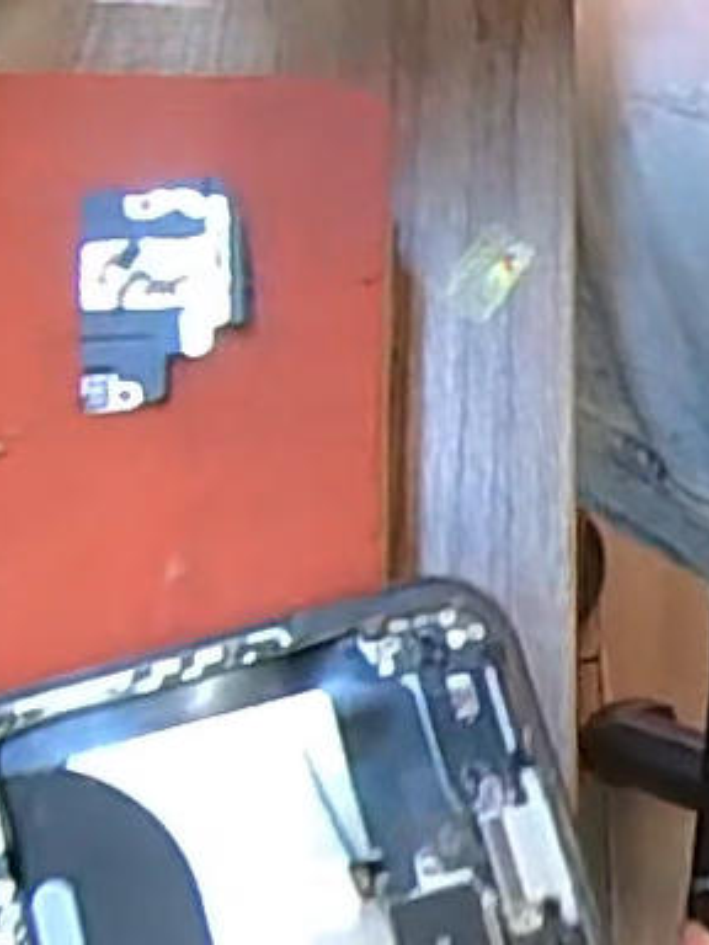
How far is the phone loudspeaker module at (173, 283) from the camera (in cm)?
20.0
